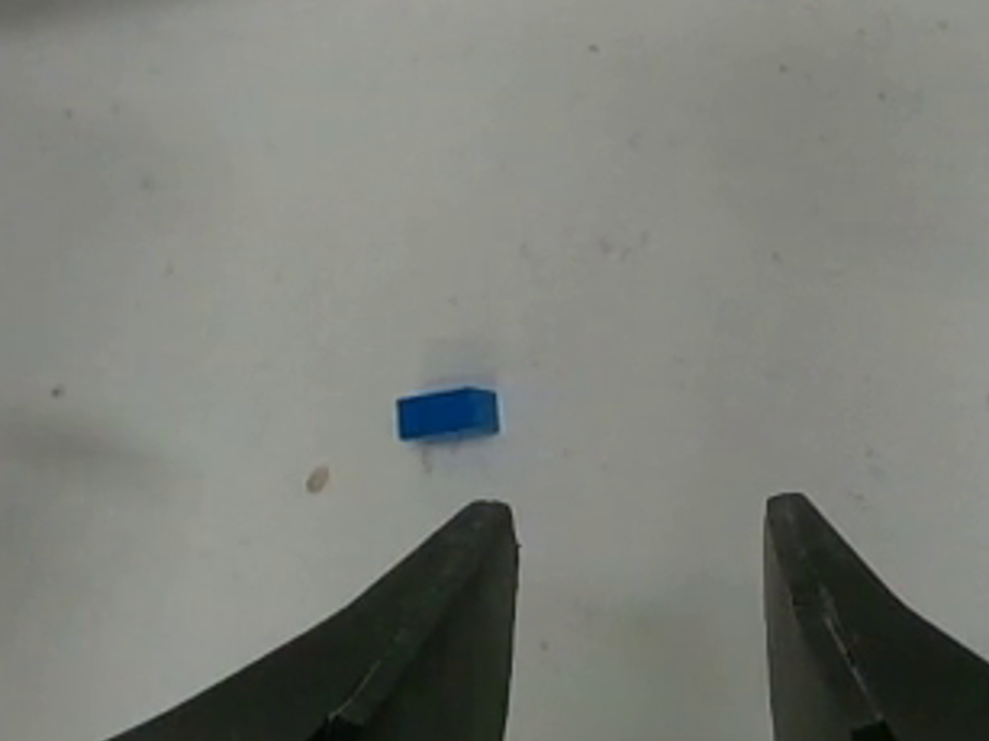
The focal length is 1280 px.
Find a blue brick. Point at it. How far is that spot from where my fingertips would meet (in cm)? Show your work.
Where the fingertips would meet: pixel (638, 525), depth ~ 14.9 cm
Blue brick: pixel (442, 413), depth ~ 23.2 cm
Ahead = object depth - fingertip depth = 23.2 - 14.9 = 8.3 cm
Right of the fingertips ~ -3.8 cm
Down from the fingertips ~ -0.9 cm
Straight-line distance = sqrt(ahead**2 + right**2 + down**2) = sqrt(8.3**2 + (-3.8)**2 + (-0.9)**2) = 9.2 cm
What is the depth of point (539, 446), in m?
0.231
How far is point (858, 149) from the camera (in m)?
0.217
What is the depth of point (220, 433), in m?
0.256
